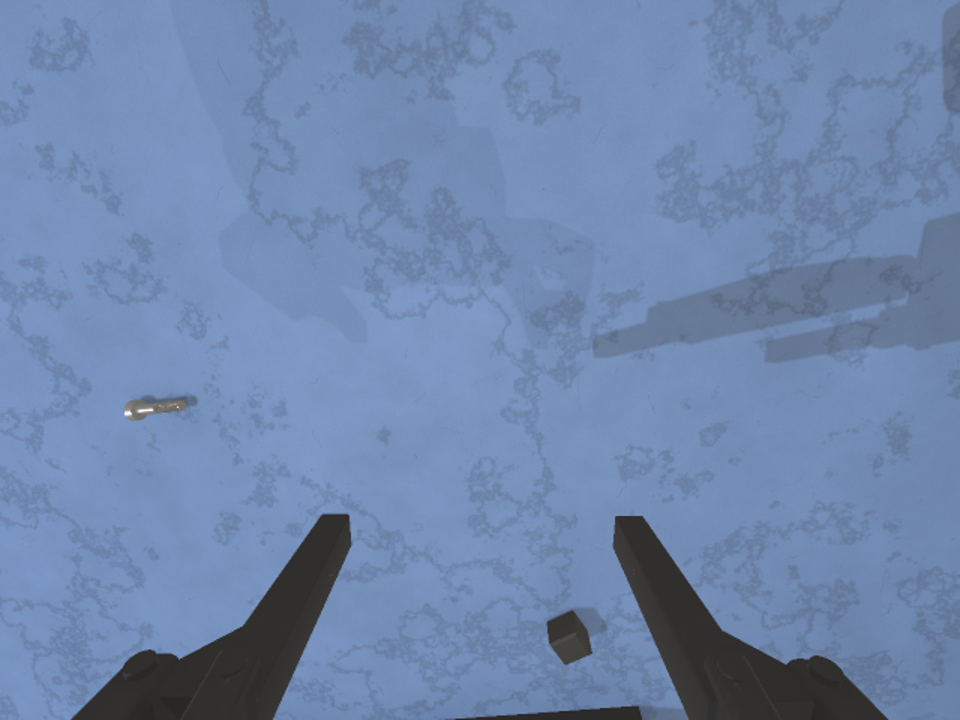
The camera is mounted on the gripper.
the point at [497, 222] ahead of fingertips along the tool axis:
11.5 centimetres
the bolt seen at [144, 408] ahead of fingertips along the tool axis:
12.0 centimetres
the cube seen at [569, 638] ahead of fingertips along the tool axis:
10.3 centimetres
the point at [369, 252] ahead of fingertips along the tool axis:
11.9 centimetres
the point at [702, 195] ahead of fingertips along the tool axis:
11.0 centimetres
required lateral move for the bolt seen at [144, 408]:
left
